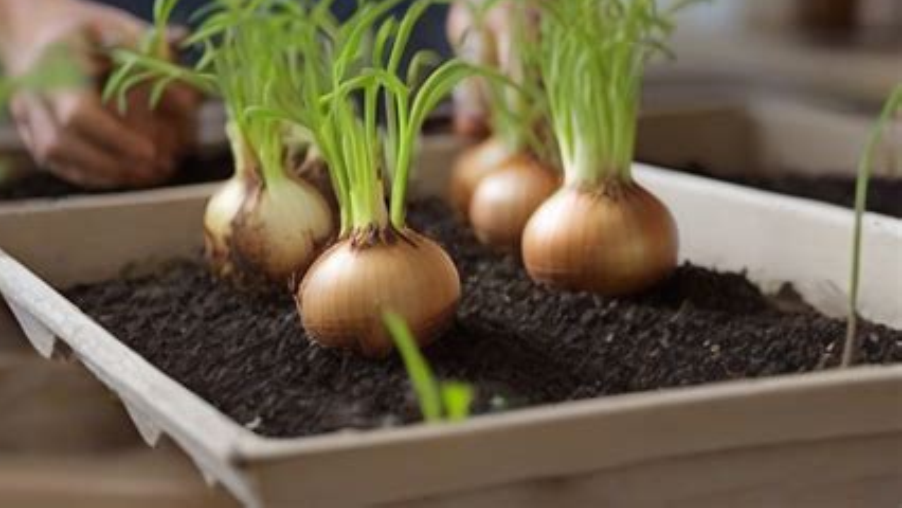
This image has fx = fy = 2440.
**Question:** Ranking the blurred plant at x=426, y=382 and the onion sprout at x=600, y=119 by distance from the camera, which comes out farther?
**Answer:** onion sprout

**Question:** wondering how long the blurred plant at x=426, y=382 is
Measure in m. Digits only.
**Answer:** 0.052

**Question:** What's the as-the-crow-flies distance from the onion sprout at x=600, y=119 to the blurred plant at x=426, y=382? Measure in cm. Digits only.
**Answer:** 30.7

